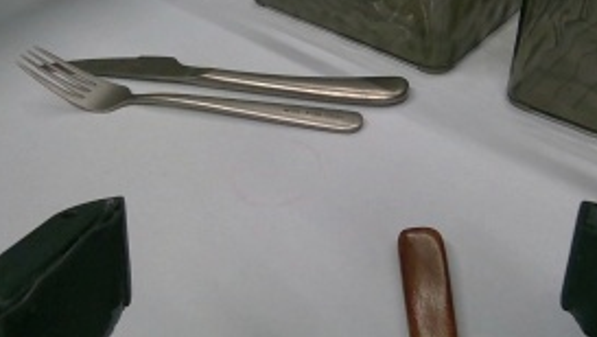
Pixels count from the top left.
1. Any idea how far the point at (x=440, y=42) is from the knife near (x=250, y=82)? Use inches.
3.8
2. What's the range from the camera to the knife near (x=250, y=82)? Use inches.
9.7
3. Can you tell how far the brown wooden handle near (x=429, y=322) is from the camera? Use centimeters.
14.5
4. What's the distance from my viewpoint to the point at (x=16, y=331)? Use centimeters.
5.5
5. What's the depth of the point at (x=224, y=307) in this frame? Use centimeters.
16.5
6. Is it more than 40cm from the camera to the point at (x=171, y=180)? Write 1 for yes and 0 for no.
0
